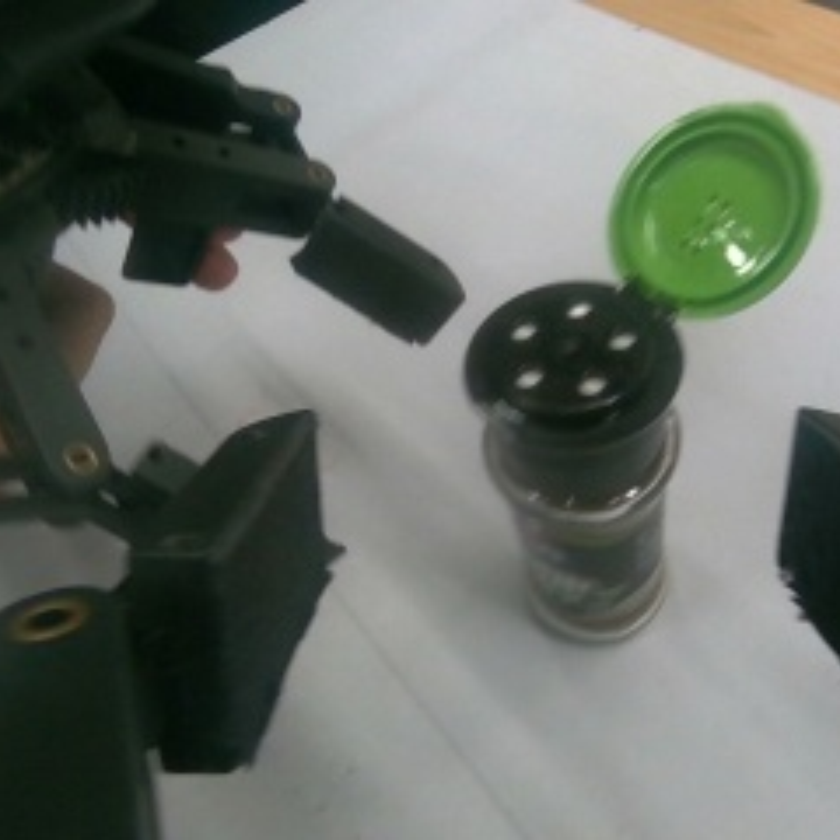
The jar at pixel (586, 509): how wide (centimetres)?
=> 3.8 cm
